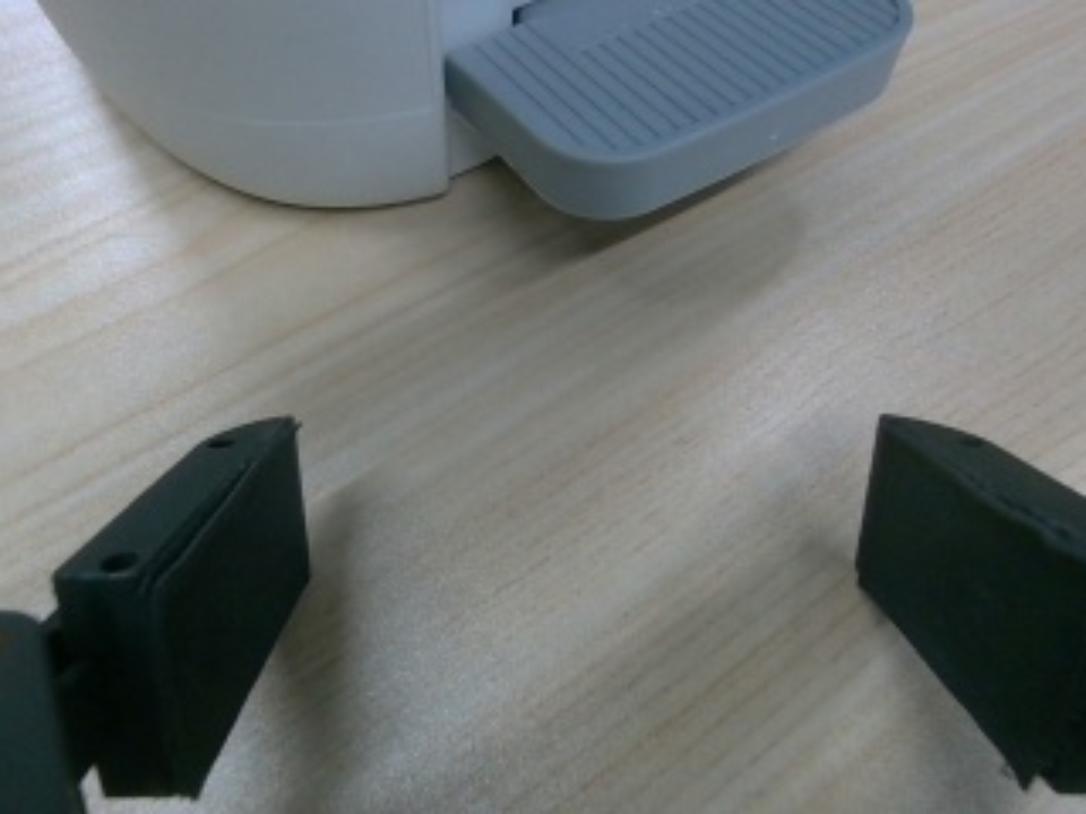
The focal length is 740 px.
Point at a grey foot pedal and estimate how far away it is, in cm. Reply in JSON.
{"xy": [629, 96], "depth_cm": 10.8}
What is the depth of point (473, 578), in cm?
10.6
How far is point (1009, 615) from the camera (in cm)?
6.8
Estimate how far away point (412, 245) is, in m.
0.136
